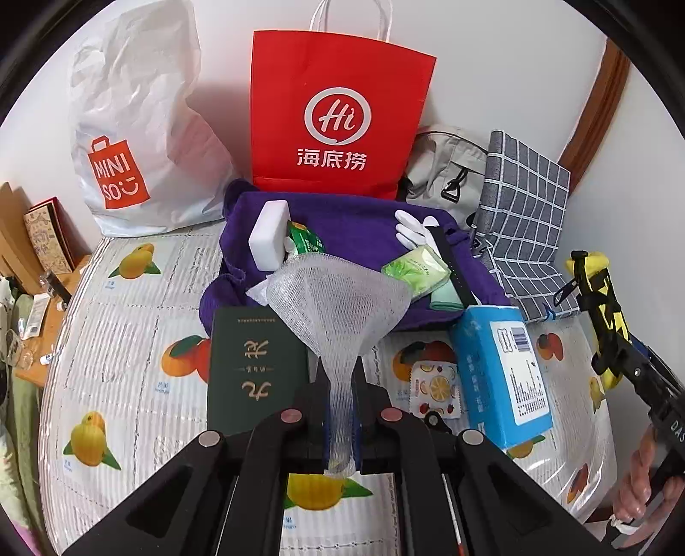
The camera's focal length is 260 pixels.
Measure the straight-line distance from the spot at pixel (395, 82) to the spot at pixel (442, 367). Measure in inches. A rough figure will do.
14 in

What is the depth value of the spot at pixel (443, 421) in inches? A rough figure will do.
9 in

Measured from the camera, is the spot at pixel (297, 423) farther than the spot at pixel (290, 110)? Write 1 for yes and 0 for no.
0

